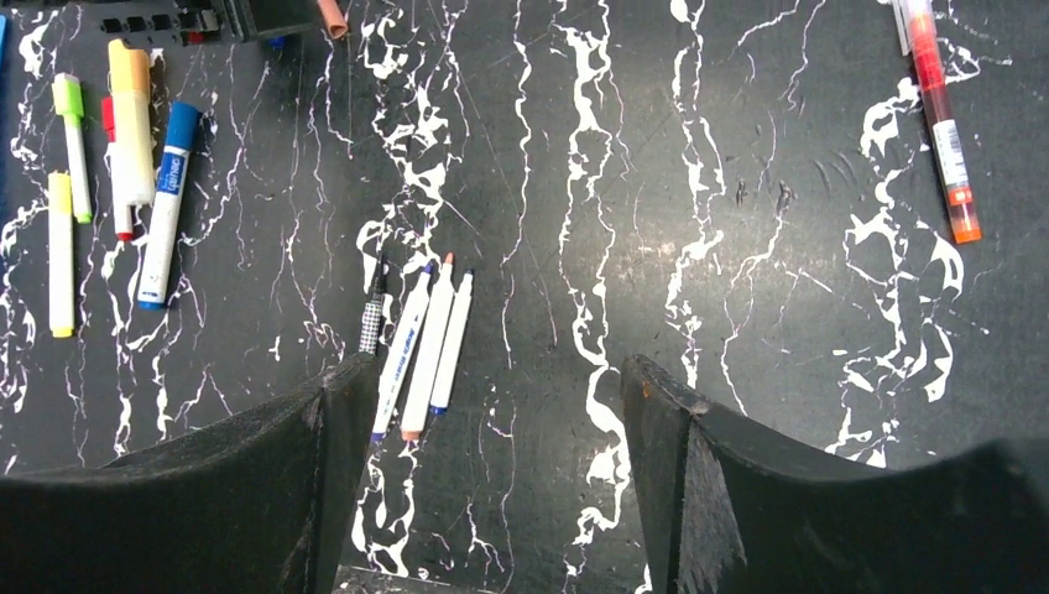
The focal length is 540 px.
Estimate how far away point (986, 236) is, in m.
0.254
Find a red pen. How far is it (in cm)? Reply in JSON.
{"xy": [963, 213], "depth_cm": 25.0}
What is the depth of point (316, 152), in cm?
35.1
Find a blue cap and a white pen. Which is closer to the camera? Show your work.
Blue cap: at (183, 111), depth ≈ 36.3 cm
White pen: at (413, 420), depth ≈ 31.4 cm
Compare the depths: 31.4 < 36.3
Answer: white pen
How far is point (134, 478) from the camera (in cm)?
6.0
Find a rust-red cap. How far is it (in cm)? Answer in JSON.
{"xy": [107, 99], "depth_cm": 38.4}
